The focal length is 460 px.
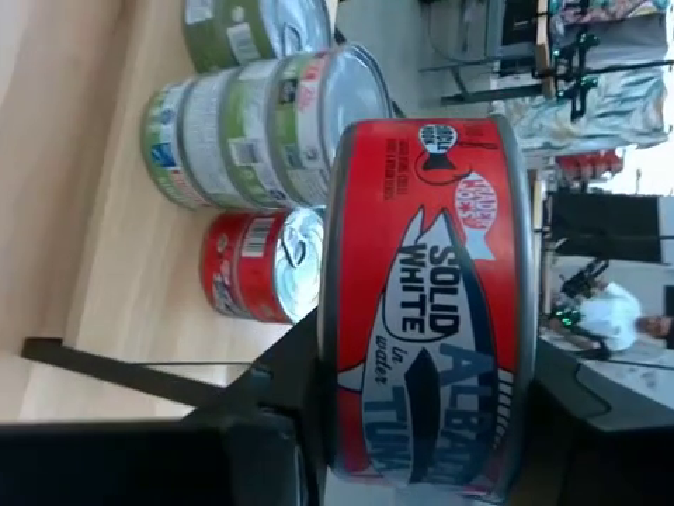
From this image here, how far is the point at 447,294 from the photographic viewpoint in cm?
6.9

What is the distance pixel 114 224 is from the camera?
258mm

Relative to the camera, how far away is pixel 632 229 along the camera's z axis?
3013 millimetres

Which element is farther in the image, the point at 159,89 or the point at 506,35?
the point at 506,35

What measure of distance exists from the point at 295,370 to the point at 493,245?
37 millimetres

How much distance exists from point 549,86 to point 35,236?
10.461ft

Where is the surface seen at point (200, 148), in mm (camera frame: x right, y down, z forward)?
(-73, -56, 243)

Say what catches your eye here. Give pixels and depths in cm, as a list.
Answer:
- red tuna tin (428, 304): 7.0 cm

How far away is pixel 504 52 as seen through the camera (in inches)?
107.70

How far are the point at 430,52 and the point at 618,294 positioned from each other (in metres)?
2.164

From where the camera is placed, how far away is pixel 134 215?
0.269 m

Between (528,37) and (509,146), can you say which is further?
(528,37)

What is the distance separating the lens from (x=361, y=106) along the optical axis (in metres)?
0.238

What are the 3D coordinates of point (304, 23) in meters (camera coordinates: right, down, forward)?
(-0.022, -0.153, 0.302)

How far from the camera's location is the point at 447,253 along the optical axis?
70 mm

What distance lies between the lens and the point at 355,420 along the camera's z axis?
7.6cm

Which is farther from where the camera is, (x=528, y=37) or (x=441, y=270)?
(x=528, y=37)

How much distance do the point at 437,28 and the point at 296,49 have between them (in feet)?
10.572
